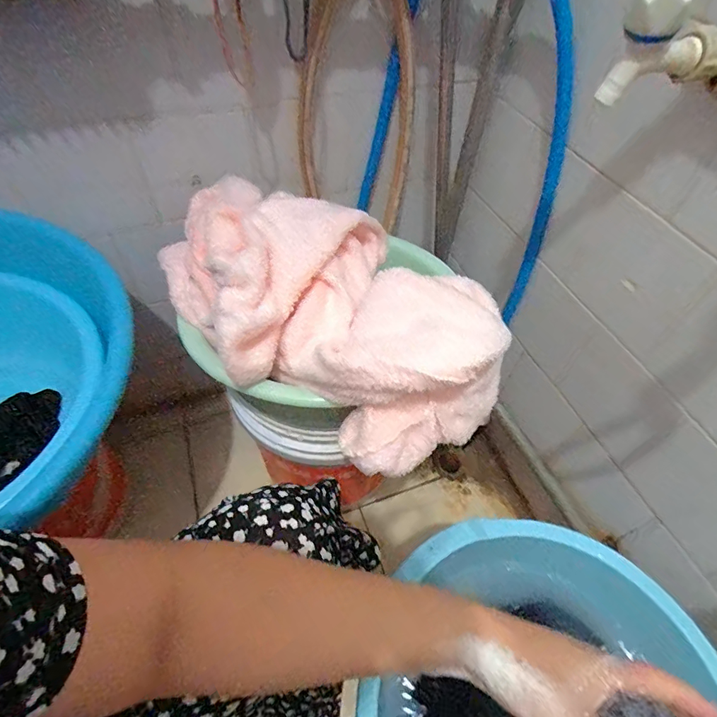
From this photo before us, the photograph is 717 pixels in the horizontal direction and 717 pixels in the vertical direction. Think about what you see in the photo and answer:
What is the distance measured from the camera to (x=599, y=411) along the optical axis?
64.5 cm

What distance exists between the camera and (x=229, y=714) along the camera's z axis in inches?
13.50

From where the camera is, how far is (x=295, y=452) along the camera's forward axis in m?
0.606

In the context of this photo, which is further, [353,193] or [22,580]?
[353,193]

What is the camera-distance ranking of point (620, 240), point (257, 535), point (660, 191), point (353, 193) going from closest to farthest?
point (257, 535) < point (660, 191) < point (620, 240) < point (353, 193)

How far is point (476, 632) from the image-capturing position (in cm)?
26.8

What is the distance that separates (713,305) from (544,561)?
0.347 metres

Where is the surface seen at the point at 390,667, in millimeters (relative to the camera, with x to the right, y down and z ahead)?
(20, 195, 276)

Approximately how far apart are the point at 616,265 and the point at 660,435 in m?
0.217

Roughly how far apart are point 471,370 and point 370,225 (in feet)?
0.831

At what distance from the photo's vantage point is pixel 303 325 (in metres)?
0.451

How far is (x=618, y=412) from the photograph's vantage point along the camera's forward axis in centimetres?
61.0

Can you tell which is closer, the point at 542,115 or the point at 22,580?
the point at 22,580

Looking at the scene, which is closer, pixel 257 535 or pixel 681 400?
pixel 257 535

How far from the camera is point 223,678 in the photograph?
280mm

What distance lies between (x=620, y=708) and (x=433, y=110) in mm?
677

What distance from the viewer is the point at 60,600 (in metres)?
0.222

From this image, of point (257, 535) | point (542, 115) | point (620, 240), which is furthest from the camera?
point (542, 115)

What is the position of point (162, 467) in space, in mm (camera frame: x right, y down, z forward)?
(-407, 227, 910)

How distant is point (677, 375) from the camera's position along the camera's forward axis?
499 mm

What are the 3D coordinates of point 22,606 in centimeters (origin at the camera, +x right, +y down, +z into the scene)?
(-15.7, 11.6, 20.6)

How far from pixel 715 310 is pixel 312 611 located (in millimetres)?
470

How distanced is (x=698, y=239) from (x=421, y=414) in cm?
33.3
